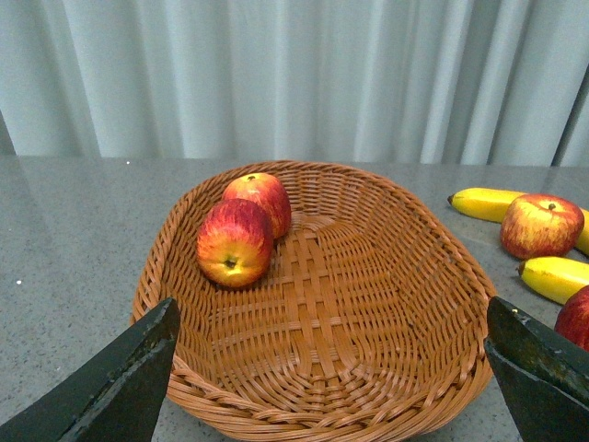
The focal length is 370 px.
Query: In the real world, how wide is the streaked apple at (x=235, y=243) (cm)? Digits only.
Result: 6.3
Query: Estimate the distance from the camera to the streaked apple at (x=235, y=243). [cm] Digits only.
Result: 29.3
